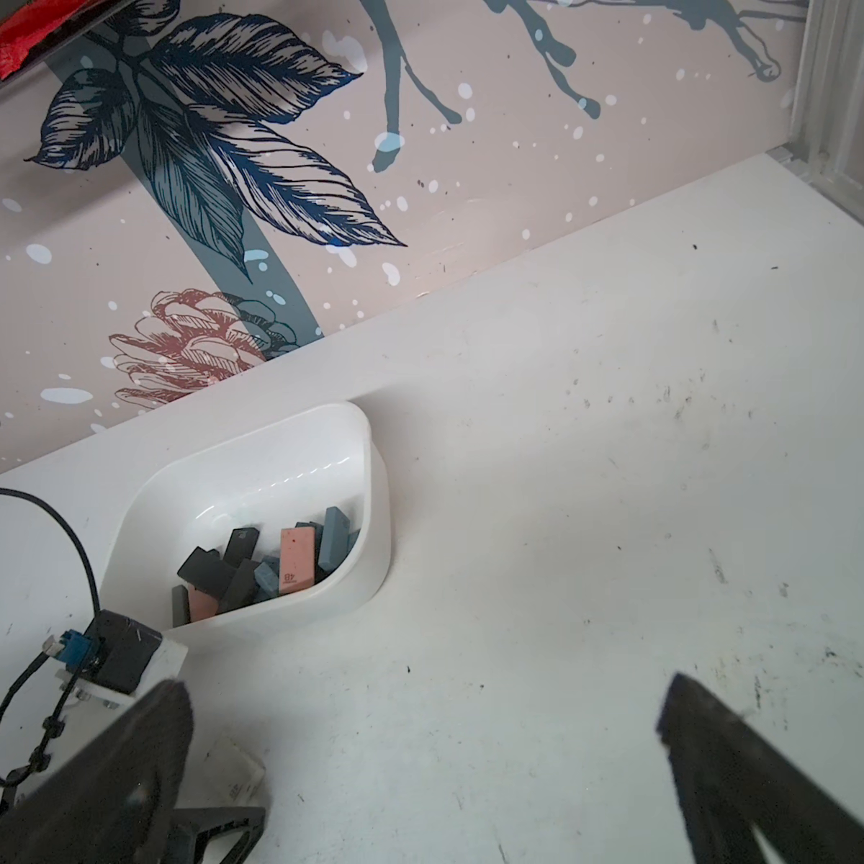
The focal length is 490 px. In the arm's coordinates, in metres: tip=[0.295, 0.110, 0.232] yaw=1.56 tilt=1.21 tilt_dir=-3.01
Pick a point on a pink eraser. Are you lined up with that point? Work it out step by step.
Pink eraser: at (298, 538)
Going straight down, the gripper lands at: (576, 817)
Offset right in the image: about -0.172 m
Offset up in the image: about 0.159 m
Image right, in the arm's axes = (cos(yaw), sin(yaw)) = (cos(1.56), sin(1.56)) = (0.011, 1.000)
Image up, in the arm's axes = (-sin(yaw), cos(yaw)) = (-1.000, 0.011)
Move = offset right * image right + offset up * image up = -0.172 * (0.011, 1.000) + 0.159 * (-1.000, 0.011) = (-0.161, -0.170) m
Goal = tip + move = (0.295, 0.110) + (-0.161, -0.170) = (0.134, -0.060) m
Distance to move = sqrt((-0.161)^2 + (-0.170)^2) = 0.234 m
Lined up (within 0.02 m)? 0.234 >= 0.02, so no
